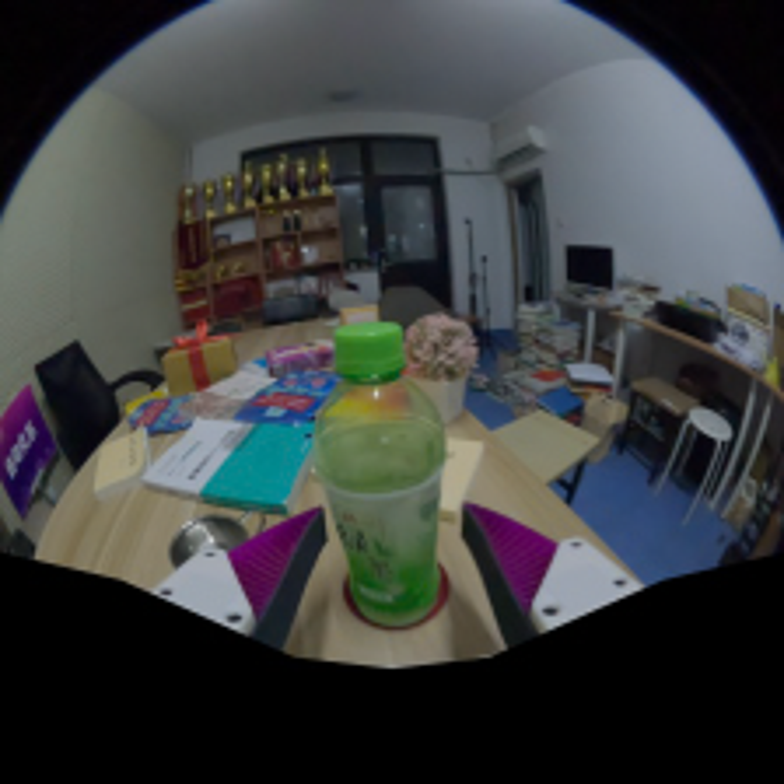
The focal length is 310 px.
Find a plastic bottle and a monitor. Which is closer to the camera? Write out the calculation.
Plastic bottle: pixel (379, 446), depth ≈ 12.0 cm
Monitor: pixel (586, 264), depth ≈ 185.4 cm
Compare the depths: 12.0 < 185.4
Closer: plastic bottle
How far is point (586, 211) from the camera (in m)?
1.727
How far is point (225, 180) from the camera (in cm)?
217.2
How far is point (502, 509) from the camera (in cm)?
29.8
